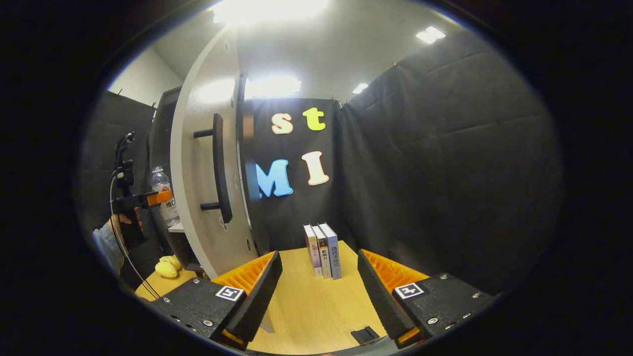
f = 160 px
[request] quick check: the spot at pixel x=243, y=200 or the spot at pixel x=390, y=190 closer to cam?
[reply] spot at pixel x=243, y=200
[request] How far away from the viewer does the spot at pixel x=326, y=298 sit? I need it in centimetres. Digits only.
[reply] 38.4
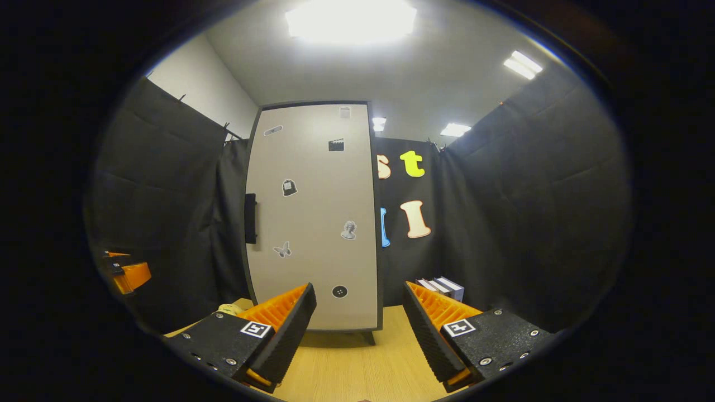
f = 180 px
[request] quick check: the spot at pixel x=253, y=252 or the spot at pixel x=306, y=86 closer to cam?
[reply] spot at pixel x=253, y=252
[request] How far away from the viewer does the spot at pixel x=266, y=201 sit? I need it in centimetres. Digits only.
[reply] 44.0
